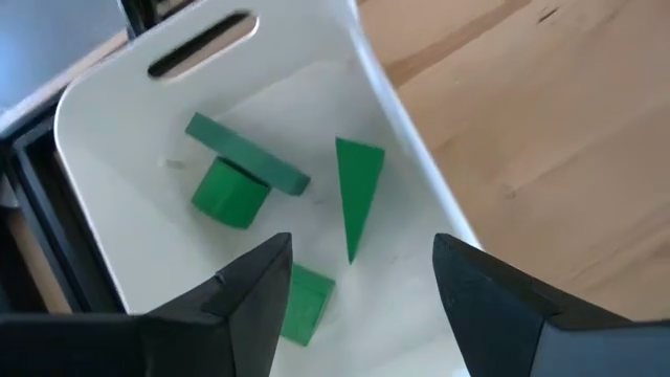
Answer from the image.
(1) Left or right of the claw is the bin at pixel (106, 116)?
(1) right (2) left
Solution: (2) left
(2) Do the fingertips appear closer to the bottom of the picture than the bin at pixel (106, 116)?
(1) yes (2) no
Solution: (1) yes
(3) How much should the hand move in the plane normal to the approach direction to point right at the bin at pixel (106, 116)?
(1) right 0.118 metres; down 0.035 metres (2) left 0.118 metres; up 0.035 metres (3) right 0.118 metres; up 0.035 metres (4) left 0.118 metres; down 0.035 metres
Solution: (2) left 0.118 metres; up 0.035 metres
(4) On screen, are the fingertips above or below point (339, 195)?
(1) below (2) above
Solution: (1) below
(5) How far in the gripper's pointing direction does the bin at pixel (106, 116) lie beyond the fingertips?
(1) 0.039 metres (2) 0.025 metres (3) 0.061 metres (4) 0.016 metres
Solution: (3) 0.061 metres
